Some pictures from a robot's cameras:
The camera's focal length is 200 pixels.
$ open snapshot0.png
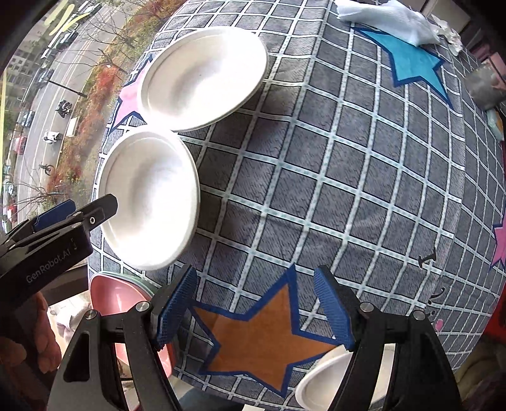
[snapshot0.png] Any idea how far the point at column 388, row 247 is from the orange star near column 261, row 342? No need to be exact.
~206 mm

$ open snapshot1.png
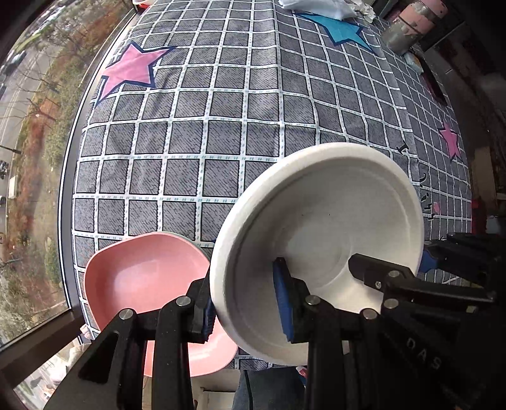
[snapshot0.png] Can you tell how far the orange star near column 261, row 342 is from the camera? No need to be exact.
Approximately 228 mm.

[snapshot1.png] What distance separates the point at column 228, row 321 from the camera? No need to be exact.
I'd estimate 88 mm.

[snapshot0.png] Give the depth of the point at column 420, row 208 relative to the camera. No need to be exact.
The camera is 180 mm from the point at column 420, row 208.

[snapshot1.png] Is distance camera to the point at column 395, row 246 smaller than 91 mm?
No

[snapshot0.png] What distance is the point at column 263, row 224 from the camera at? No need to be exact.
The depth is 217 mm.

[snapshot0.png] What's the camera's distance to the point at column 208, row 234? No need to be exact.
230 mm.

